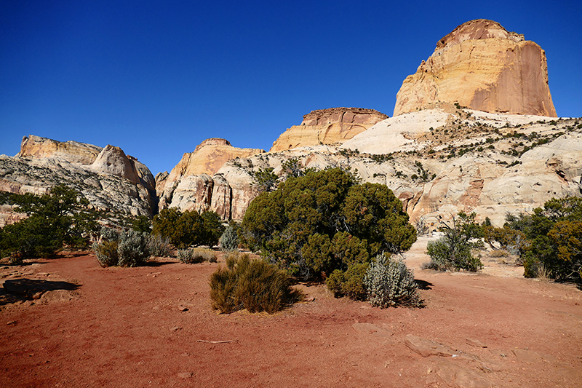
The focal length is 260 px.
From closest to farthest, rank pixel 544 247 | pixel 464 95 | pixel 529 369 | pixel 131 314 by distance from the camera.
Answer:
pixel 529 369 → pixel 131 314 → pixel 544 247 → pixel 464 95

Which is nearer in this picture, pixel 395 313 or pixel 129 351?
pixel 129 351

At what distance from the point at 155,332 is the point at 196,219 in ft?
47.2

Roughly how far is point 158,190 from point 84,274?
7806 cm

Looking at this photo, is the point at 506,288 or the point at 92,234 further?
the point at 92,234

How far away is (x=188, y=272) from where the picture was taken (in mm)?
10227

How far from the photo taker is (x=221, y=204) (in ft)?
143

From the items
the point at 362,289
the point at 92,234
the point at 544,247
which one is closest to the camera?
the point at 362,289

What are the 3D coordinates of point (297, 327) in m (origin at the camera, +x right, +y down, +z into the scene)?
(0.13, 2.46, 4.84)

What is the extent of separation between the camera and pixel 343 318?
17.5ft

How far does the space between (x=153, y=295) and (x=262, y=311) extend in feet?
10.4

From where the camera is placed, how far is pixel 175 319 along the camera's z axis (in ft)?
16.8

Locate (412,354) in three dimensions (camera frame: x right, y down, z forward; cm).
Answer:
(167, 220, 358)

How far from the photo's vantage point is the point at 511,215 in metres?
24.0

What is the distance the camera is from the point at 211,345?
3979 mm

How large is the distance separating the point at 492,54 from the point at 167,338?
90915mm

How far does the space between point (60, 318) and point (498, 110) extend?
8206cm

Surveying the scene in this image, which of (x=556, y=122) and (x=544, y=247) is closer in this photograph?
(x=544, y=247)

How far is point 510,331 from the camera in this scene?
4.62 metres

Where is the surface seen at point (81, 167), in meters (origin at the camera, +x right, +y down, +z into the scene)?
(-38.95, -4.88, 48.75)

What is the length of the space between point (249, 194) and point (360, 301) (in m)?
38.9

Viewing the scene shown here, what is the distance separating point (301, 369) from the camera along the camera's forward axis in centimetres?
328

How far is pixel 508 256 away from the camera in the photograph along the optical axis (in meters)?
15.9
